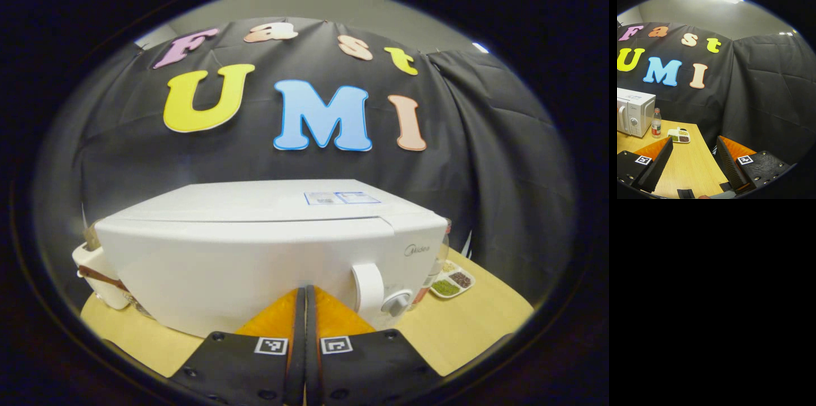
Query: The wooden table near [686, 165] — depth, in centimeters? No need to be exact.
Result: 28cm
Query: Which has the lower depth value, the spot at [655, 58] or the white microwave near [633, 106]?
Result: the white microwave near [633, 106]
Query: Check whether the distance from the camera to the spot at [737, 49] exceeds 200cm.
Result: no
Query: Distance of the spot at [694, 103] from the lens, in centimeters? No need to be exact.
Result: 85cm
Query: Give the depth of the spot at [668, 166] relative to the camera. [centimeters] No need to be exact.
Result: 23cm
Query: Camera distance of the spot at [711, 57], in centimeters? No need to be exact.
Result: 88cm
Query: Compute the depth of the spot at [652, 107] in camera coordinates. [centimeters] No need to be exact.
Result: 50cm
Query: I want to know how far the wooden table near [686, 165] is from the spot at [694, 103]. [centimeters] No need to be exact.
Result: 66cm
